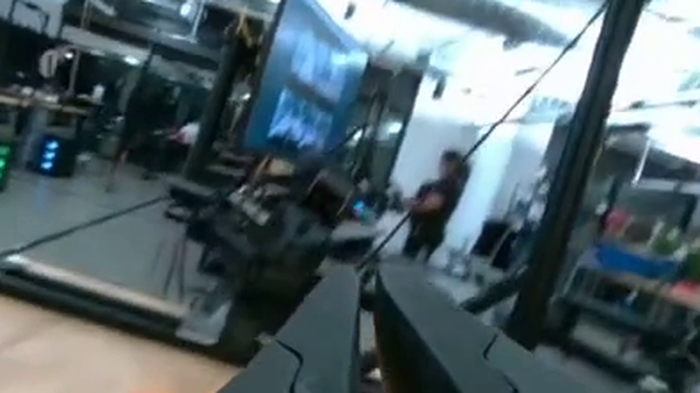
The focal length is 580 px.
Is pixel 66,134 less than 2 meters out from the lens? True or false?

False

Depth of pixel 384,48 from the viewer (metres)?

Looks like 4.80 meters.

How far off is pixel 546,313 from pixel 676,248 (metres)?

Somewhere around 4.46 meters.

